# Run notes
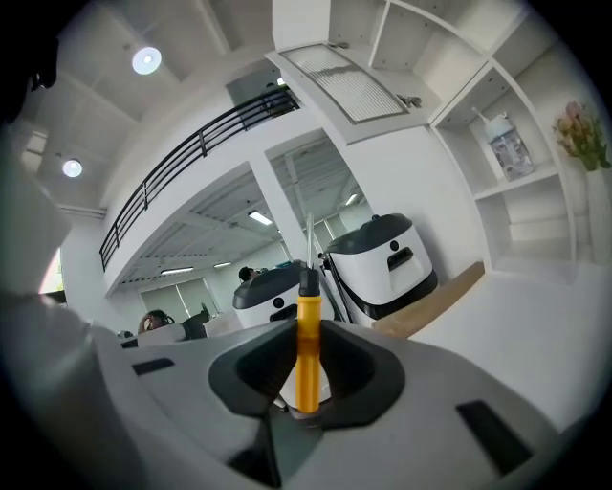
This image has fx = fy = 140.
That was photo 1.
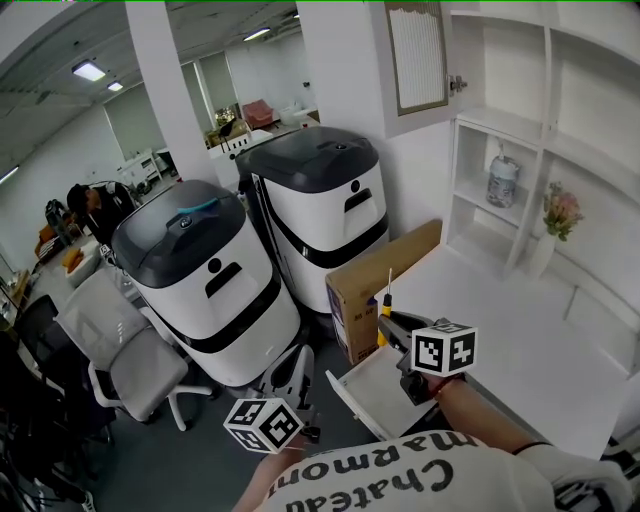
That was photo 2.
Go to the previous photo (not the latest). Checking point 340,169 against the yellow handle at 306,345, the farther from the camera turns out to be point 340,169.
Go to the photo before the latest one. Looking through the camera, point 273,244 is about 632 cm away.
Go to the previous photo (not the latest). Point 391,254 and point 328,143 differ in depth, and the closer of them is point 391,254.
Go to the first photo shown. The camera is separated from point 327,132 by 143 cm.
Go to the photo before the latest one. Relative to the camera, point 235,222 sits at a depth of 328 cm.
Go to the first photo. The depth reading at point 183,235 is 252 cm.
